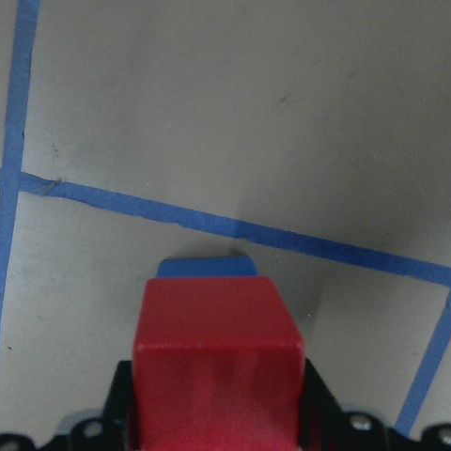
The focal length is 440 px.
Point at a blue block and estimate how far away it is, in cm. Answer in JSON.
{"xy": [202, 268], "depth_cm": 21.2}
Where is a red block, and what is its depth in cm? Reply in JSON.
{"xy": [216, 357], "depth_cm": 13.1}
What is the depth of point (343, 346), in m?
0.234
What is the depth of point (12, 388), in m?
0.250
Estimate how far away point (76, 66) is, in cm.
20.4
